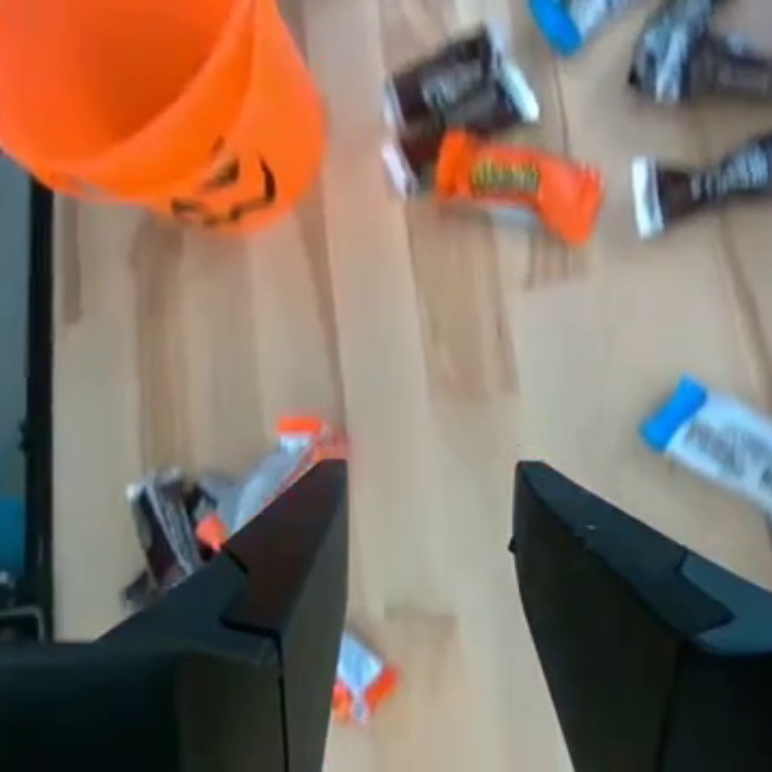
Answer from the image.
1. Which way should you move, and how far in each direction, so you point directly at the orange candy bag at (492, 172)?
Right by 4.0 cm, up by 3.3 cm.
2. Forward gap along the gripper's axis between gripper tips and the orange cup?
34.4 cm.
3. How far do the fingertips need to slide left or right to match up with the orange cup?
Left by 14.8 cm.
